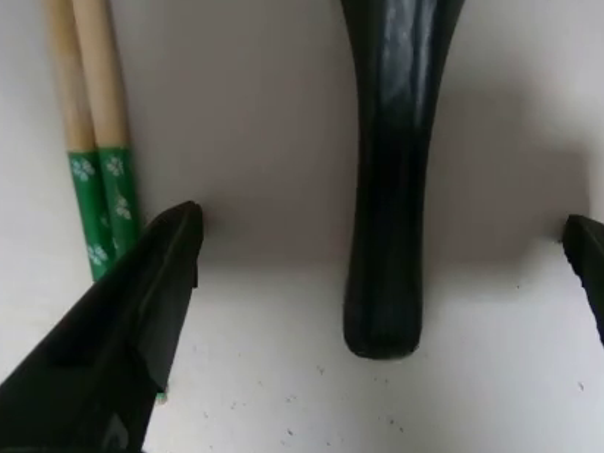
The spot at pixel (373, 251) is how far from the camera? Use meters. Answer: 0.116 m
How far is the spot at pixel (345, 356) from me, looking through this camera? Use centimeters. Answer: 13.8 cm
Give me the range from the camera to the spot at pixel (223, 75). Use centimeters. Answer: 12.0 cm
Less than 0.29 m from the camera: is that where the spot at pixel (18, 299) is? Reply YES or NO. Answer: YES
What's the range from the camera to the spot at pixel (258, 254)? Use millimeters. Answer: 131 mm
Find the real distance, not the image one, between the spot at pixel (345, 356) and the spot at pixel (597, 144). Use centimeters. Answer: 9.0 cm
